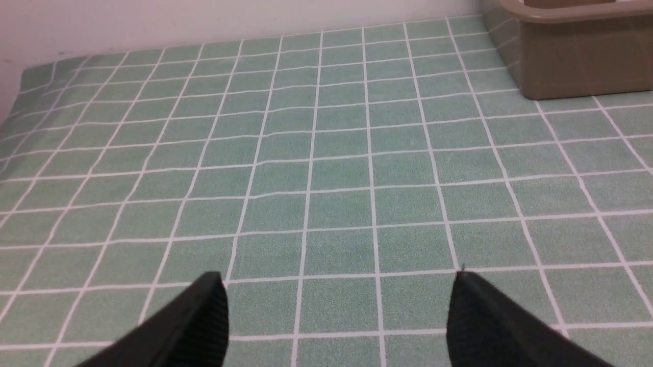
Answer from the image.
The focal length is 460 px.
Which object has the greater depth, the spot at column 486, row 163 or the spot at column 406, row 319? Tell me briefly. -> It's the spot at column 486, row 163.
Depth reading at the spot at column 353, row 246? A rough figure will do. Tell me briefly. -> Looks like 309 millimetres.
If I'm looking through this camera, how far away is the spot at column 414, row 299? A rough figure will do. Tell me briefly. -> It's roughly 272 millimetres from the lens.
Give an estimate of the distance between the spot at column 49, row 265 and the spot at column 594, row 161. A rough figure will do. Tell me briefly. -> About 395 millimetres, straight-line.
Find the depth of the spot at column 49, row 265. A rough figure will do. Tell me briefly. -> Roughly 337 millimetres from the viewpoint.
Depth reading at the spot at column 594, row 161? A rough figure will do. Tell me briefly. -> It's 321 millimetres away.
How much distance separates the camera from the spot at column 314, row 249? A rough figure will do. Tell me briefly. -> Looks like 313 millimetres.
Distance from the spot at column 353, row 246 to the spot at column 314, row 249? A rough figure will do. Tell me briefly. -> Just about 27 millimetres.
